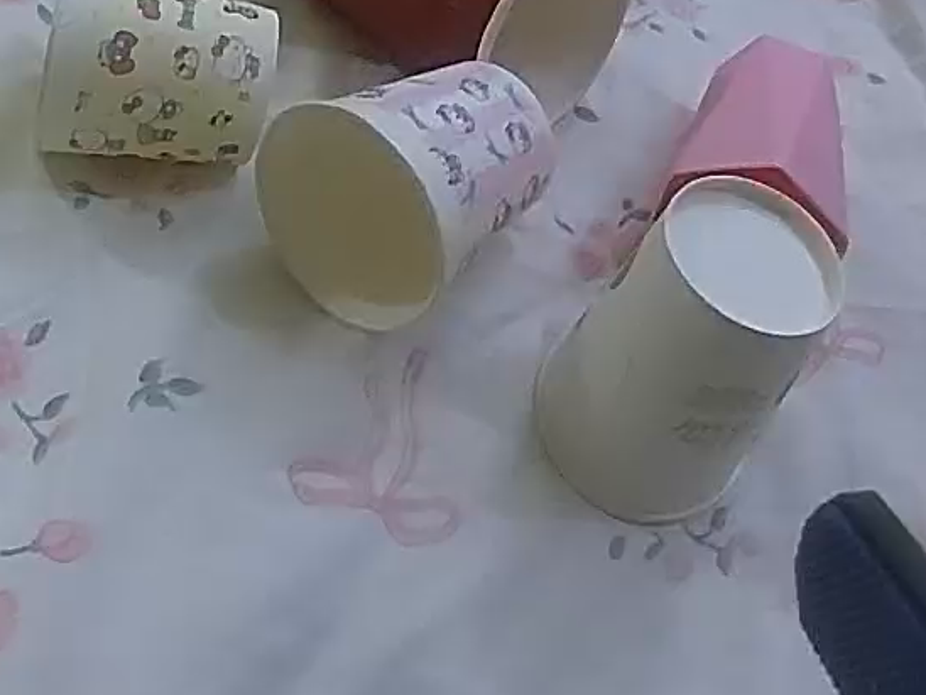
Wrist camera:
Question: quick one: does the pink cup at column 764, row 124 move right or left to get to the cartoon-print cup at column 389, row 185?
Answer: left

Question: Quick check: is the cartoon-print cup at column 389, row 185 narrow enough for fingers that open to 4 inches? Yes or no?
Answer: yes

